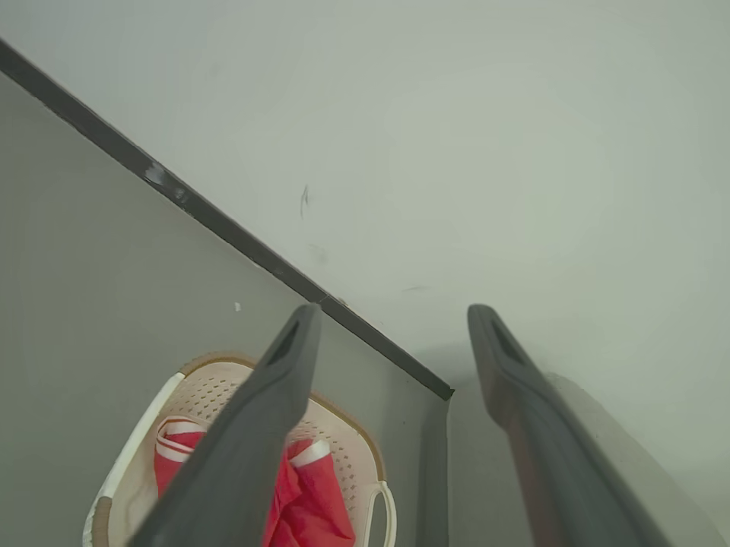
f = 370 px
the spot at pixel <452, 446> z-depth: 62.5cm
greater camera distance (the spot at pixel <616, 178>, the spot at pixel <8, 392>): the spot at pixel <616, 178>
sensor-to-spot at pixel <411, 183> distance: 55.4cm
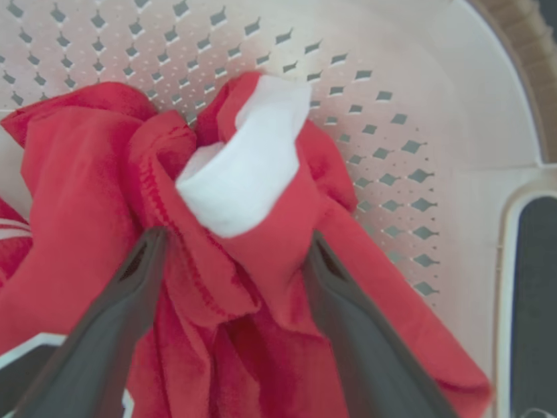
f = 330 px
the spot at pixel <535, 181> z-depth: 10.6cm
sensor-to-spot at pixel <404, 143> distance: 12.7cm
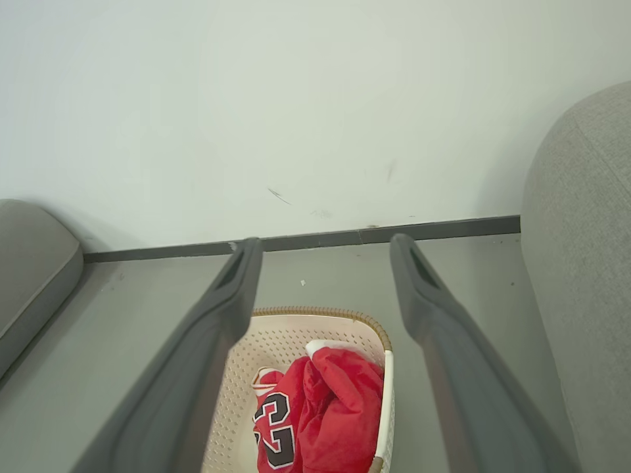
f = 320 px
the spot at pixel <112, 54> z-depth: 54.9cm
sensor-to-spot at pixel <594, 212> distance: 25.3cm
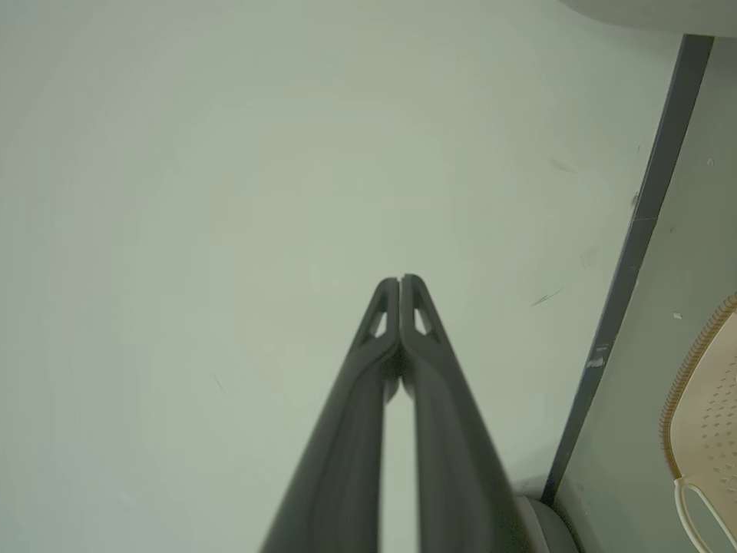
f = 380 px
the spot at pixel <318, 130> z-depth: 47.1cm
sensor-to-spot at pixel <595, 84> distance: 45.6cm
